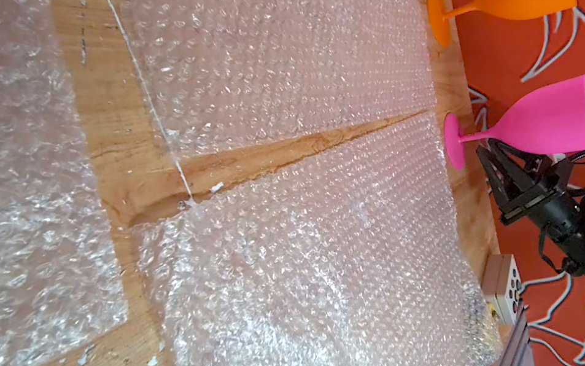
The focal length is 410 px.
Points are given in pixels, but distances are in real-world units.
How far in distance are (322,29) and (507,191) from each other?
0.360 meters

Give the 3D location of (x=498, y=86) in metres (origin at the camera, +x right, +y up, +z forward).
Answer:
(0.368, 0.160, 0.706)

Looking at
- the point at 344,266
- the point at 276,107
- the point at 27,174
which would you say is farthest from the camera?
the point at 344,266

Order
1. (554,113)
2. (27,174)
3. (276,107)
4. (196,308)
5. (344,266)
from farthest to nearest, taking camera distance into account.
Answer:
(554,113) → (344,266) → (276,107) → (196,308) → (27,174)

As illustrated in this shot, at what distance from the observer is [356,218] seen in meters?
0.355

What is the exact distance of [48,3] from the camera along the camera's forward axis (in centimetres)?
19.8

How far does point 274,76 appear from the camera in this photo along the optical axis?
301 mm

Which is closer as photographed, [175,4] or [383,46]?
[175,4]

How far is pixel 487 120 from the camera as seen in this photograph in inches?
28.69

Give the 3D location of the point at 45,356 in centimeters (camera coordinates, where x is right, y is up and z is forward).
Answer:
(-10.0, -6.7, 17.7)

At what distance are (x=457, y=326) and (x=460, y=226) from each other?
127 mm

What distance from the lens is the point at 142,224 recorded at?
0.705ft

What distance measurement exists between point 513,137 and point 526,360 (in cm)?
41.3

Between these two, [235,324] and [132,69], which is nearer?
[132,69]

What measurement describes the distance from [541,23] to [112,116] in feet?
2.268

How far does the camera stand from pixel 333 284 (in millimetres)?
319

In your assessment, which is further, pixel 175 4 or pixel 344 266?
pixel 344 266

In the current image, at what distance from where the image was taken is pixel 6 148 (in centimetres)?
17.8

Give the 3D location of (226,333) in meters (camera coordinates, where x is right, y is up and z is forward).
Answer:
(-0.037, -0.082, 0.242)

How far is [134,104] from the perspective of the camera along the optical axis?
221 mm

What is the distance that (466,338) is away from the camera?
0.493 meters

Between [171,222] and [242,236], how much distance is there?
0.049m

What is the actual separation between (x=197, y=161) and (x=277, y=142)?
69 mm
